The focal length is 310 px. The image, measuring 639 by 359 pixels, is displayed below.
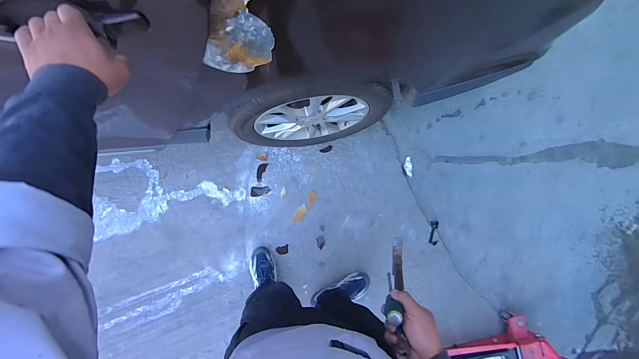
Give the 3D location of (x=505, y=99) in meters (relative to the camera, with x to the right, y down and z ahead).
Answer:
(1.013, -0.437, 1.679)

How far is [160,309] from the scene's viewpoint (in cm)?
134.3

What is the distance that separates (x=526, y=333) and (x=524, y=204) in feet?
2.00

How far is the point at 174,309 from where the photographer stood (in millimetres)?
1344

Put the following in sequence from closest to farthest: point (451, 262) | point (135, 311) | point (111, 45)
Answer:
point (111, 45) → point (135, 311) → point (451, 262)

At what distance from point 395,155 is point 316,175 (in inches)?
16.70

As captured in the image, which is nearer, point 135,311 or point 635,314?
point 135,311

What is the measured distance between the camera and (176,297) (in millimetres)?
1352

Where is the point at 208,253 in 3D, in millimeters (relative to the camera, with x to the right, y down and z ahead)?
(-502, 334, 1395)

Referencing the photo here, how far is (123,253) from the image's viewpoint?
1405 millimetres

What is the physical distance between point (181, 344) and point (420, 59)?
1.63m

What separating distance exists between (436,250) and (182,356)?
1.25m

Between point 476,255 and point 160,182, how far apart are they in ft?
5.11

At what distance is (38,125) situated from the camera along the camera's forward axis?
30.3 centimetres

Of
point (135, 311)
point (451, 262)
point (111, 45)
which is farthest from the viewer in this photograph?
point (451, 262)

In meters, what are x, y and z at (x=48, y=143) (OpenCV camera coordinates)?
(-0.264, -0.035, 0.300)

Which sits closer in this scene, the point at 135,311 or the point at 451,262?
the point at 135,311

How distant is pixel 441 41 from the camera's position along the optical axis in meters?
1.41

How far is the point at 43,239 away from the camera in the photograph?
257mm

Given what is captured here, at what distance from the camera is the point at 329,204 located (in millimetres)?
1466

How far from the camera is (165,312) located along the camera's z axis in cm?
134.2

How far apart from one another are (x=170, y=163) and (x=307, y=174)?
0.63 meters
